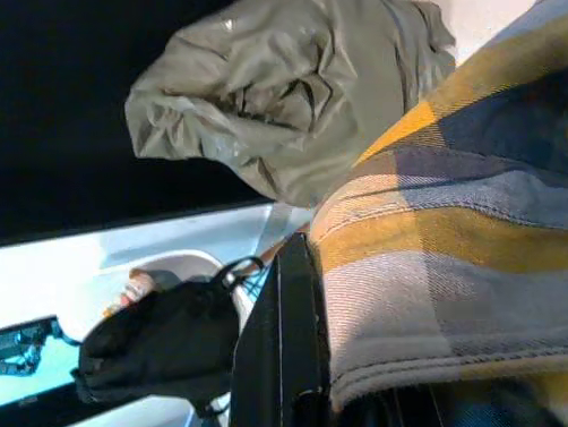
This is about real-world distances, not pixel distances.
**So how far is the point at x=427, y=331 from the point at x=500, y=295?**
0.6 inches.

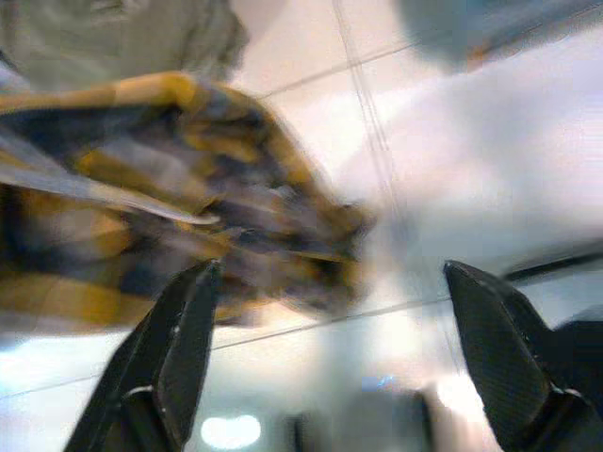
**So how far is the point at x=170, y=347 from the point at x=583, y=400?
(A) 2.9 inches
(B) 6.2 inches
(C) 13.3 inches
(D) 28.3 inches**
A

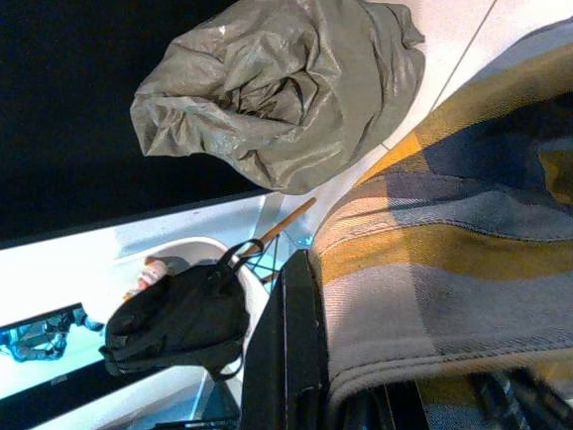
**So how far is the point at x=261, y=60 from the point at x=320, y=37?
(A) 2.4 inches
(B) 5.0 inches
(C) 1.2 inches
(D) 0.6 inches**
B

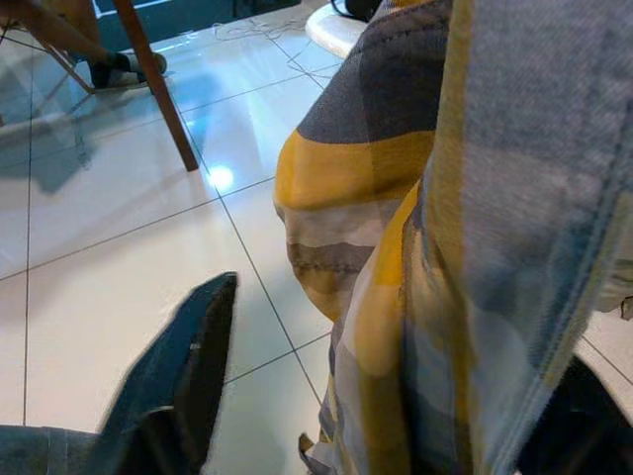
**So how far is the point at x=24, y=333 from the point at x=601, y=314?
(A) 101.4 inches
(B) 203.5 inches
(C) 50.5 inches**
C

